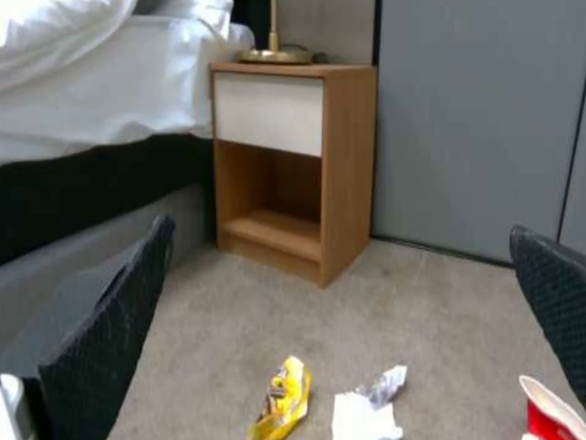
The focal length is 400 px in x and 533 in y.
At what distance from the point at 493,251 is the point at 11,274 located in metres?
1.162

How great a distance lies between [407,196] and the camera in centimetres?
121.7

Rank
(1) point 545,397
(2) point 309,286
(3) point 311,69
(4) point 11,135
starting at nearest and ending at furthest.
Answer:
(1) point 545,397 → (4) point 11,135 → (3) point 311,69 → (2) point 309,286

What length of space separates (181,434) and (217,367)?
0.150m

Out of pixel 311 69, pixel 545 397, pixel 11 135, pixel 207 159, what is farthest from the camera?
pixel 207 159

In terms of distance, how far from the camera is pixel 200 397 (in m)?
0.711

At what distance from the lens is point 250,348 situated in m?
0.827

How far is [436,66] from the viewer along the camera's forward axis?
43.23 inches

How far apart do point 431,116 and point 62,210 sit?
0.936 meters

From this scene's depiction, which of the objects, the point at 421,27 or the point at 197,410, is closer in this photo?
the point at 197,410

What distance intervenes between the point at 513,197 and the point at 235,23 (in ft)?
2.957

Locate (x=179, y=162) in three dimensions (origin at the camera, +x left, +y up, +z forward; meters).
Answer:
(0.294, 0.111, 1.057)

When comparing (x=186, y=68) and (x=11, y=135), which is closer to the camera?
(x=11, y=135)

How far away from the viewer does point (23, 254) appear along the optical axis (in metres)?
0.745

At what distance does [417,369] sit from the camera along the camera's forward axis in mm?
763

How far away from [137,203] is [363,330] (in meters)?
0.573

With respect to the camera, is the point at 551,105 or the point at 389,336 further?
the point at 551,105

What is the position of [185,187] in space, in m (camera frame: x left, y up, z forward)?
(0.296, 0.067, 1.116)

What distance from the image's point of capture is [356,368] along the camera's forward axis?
2.529ft

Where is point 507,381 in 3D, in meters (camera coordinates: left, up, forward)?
(-0.412, -0.233, 0.726)

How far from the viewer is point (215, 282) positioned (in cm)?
106.7

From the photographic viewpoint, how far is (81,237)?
0.834 metres

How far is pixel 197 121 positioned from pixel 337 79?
1.212 ft
